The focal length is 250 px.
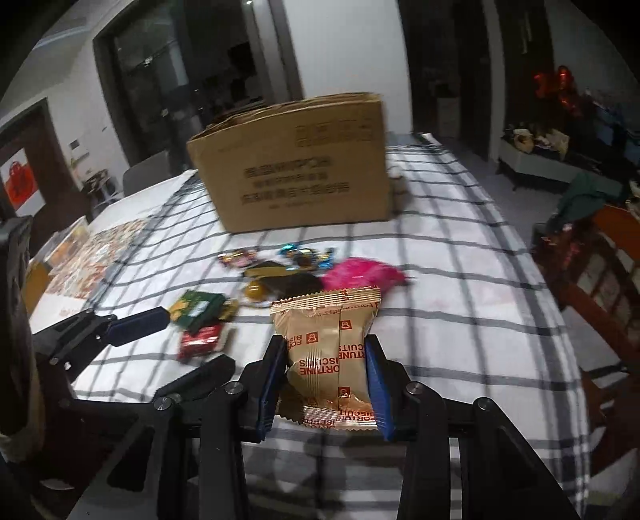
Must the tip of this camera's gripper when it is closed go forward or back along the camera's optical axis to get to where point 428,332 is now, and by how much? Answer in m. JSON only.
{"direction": "forward", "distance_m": 0.059}

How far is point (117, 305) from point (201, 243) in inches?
7.04

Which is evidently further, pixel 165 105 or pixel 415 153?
pixel 165 105

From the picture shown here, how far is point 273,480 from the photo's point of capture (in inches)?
4.90

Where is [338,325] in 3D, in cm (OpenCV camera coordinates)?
(0.7, 2.4, 11.8)

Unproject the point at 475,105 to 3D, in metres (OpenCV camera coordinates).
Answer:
(1.804, -2.035, 1.995)

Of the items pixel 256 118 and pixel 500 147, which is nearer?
pixel 256 118

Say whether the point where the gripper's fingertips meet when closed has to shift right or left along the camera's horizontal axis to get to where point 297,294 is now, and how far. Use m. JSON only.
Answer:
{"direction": "left", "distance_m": 0.023}

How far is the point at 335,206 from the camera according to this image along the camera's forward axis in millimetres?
293

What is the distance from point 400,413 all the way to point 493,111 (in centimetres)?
290.4

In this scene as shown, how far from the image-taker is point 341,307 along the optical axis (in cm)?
13.2

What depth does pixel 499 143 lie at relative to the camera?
1737 mm

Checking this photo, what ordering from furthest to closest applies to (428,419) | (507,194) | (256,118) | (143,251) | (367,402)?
(507,194) → (143,251) → (256,118) → (367,402) → (428,419)

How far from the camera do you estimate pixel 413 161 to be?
1.445ft

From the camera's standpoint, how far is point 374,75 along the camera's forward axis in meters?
0.995

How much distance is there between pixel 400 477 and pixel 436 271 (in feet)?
0.624

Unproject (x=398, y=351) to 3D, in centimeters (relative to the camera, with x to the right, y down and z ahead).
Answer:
(5.9, 6.0, 18.3)

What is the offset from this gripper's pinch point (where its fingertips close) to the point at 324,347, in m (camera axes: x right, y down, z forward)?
(-0.001, -0.004, -0.022)

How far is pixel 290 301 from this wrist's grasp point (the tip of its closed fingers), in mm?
35

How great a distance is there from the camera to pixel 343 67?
3.220 ft

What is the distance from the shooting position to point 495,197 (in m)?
1.596

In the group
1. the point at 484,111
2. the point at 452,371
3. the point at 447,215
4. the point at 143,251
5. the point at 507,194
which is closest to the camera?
the point at 452,371

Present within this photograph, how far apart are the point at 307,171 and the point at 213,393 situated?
24.5 centimetres

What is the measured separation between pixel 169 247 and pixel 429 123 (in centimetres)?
356.7

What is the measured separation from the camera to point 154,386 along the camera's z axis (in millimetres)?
187

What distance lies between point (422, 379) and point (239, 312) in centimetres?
18.1

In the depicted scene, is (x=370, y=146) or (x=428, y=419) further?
(x=370, y=146)
